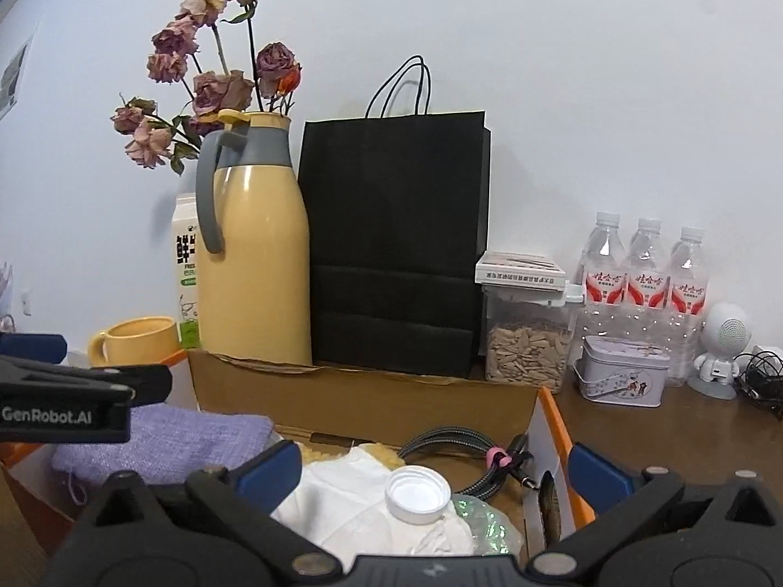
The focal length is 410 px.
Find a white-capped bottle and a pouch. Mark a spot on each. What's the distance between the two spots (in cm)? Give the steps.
White-capped bottle: at (418, 495), depth ≈ 17.5 cm
Pouch: at (160, 443), depth ≈ 21.4 cm
Difference across the image ≈ 16.8 cm
Depth difference = 21.4 − 17.5 = 3.9 cm
Total distance = √(difference across the image² + depth difference²) = √(16.8² + 3.9²) = 17.2 cm
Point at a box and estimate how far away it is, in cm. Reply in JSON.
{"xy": [552, 407], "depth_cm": 27.2}
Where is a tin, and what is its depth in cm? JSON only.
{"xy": [623, 371], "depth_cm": 44.4}
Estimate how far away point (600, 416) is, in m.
0.424
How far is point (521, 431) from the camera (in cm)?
32.3
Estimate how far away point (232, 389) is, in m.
0.342
